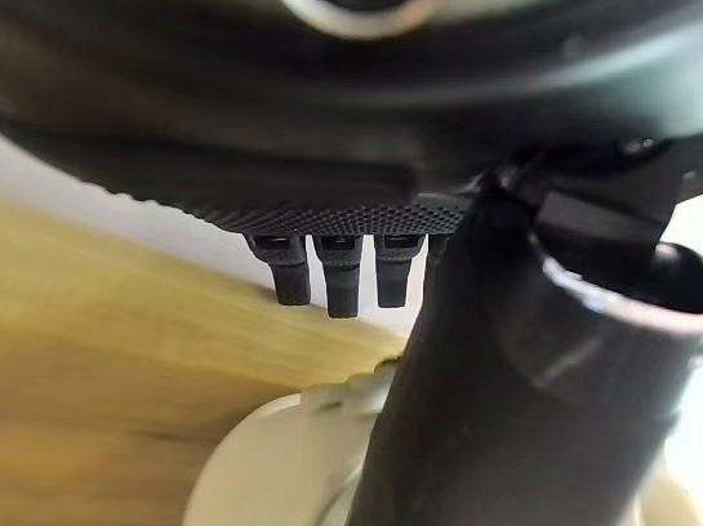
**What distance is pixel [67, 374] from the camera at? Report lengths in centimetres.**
13.9 centimetres

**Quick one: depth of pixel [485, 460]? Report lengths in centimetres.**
5.9 centimetres

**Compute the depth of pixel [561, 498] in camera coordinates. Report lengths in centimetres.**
5.8 centimetres

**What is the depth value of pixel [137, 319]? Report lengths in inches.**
6.0 inches

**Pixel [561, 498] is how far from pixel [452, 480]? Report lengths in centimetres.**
1.7 centimetres

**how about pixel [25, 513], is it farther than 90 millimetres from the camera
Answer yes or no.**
yes

